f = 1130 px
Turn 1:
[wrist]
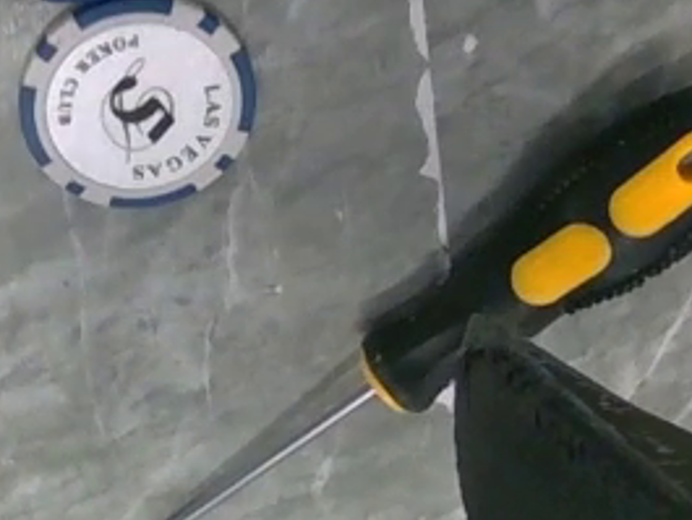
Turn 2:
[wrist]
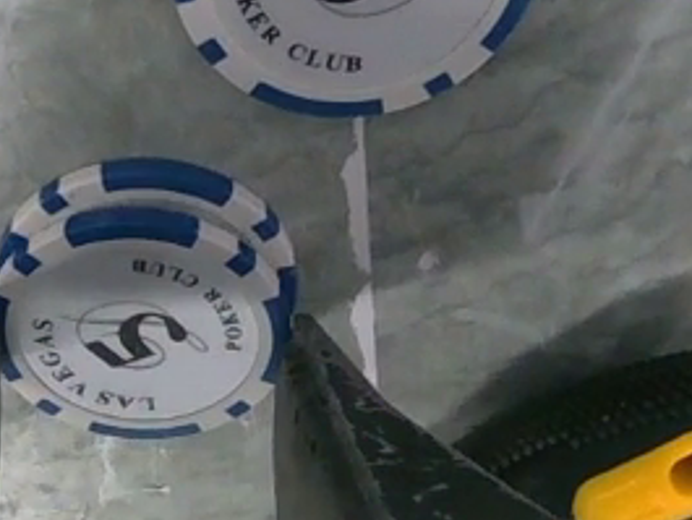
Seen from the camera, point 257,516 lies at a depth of 18.6 centimetres.
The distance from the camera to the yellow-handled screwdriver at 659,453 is 15.2 centimetres.
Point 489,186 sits 14.6 centimetres from the camera.
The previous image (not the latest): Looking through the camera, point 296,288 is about 22.2 centimetres away.
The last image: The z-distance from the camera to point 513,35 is 13.2 centimetres.
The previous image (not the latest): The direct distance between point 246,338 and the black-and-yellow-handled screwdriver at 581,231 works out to 6.8 centimetres.
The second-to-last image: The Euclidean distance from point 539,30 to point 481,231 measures 4.2 centimetres.
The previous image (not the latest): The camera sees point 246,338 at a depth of 22.6 centimetres.
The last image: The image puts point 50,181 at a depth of 13.7 centimetres.
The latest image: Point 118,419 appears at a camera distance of 15.5 centimetres.
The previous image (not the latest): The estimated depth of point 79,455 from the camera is 23.4 centimetres.
